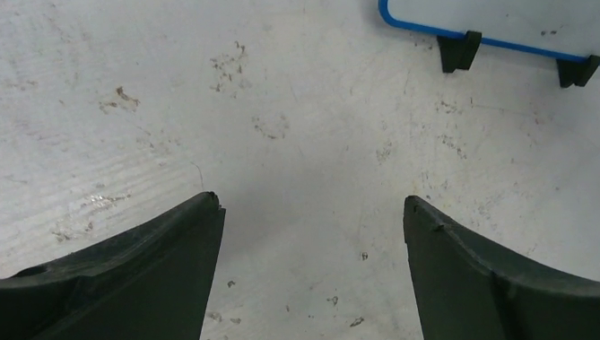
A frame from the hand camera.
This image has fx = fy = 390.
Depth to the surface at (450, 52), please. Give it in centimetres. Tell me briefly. Maybe 31 centimetres.
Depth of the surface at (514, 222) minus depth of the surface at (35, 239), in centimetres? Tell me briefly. Roughly 12 centimetres farther from the camera.
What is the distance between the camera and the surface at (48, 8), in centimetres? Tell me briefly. Maybe 22 centimetres.
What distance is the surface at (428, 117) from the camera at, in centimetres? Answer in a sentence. I'd say 31 centimetres.
